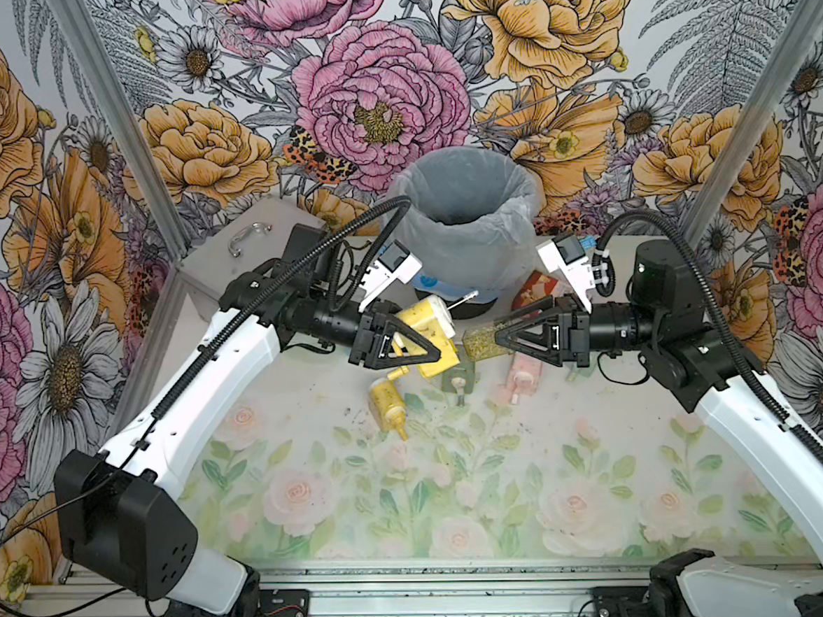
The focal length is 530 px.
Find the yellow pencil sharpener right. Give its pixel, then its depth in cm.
(388, 406), 88.3 cm
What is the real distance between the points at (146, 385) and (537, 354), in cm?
78.2
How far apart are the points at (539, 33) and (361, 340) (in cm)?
64.7
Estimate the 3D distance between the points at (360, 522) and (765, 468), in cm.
58.1
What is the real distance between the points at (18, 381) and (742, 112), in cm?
131.7
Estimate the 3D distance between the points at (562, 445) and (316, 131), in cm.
75.2
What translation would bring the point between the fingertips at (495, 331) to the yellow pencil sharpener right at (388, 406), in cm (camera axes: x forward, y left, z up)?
24.0, 14.1, -14.3
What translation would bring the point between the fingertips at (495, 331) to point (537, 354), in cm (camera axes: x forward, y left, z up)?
-3.9, -4.2, -2.2
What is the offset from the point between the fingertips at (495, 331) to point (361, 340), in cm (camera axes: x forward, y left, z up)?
-3.6, 15.9, -0.7
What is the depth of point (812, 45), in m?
0.893
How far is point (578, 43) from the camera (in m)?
0.926
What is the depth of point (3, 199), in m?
0.734
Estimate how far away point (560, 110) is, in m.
1.027
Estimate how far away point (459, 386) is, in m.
0.943
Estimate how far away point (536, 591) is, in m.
0.791
